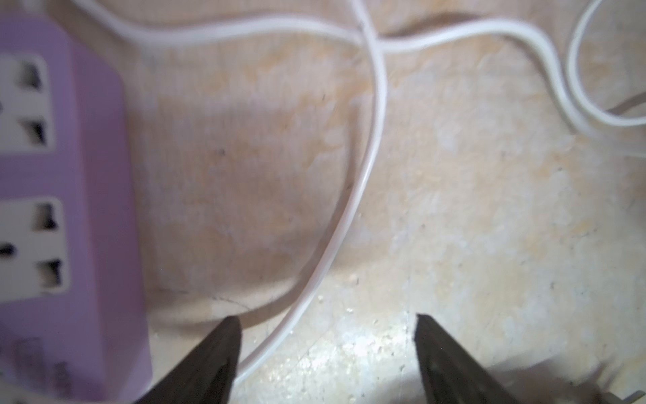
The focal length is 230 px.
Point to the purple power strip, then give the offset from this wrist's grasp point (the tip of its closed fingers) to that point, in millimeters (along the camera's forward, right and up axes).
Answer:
(70,209), offset (-9, -98, 47)

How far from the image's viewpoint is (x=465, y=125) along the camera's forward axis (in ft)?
0.547

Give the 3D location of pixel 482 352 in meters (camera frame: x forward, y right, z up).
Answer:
(0.167, 0.115, -0.106)

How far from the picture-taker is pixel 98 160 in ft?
0.312

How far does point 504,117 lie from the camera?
0.176 metres

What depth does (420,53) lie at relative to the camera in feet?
0.522

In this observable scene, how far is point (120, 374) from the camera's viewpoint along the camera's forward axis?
3.72 inches

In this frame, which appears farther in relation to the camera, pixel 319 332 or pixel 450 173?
pixel 450 173

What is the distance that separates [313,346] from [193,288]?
76 millimetres

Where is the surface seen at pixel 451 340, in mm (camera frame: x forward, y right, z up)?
(79, 43, -46)

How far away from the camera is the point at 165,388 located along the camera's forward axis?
6.1 cm

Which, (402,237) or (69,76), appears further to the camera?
(402,237)

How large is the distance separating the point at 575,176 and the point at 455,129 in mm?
126

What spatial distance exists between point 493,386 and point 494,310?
139 mm

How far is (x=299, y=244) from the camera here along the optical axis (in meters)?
0.137

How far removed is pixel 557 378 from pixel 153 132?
33.3 centimetres

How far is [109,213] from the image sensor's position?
97 millimetres

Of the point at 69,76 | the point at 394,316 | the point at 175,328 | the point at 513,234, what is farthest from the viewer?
the point at 513,234
